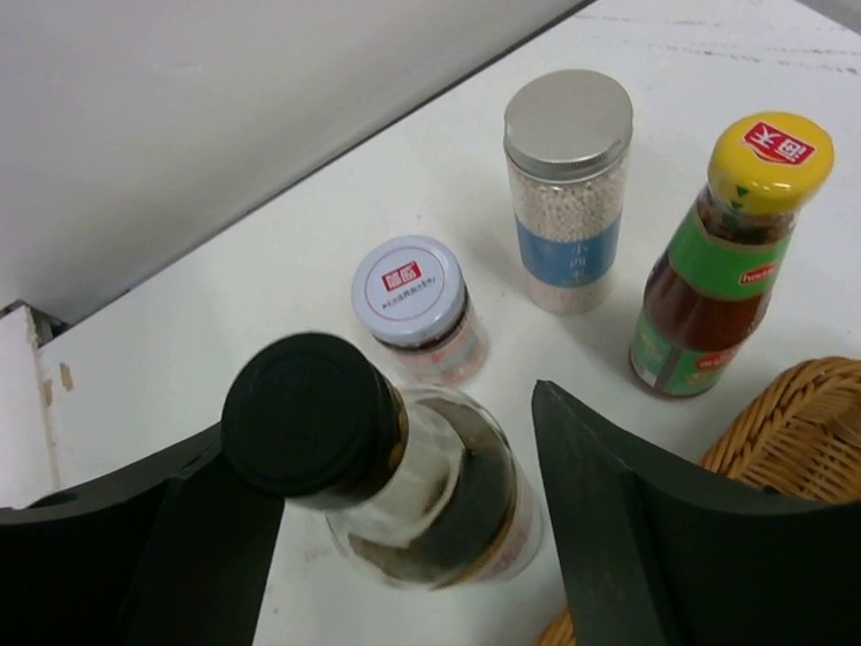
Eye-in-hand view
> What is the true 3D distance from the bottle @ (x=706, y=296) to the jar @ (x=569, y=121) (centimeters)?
9.6 cm
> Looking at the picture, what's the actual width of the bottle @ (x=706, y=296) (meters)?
0.040 m
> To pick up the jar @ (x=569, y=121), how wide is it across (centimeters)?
5.4 cm
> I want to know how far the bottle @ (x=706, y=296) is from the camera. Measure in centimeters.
21.0 cm
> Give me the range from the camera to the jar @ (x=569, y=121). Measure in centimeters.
23.4 cm
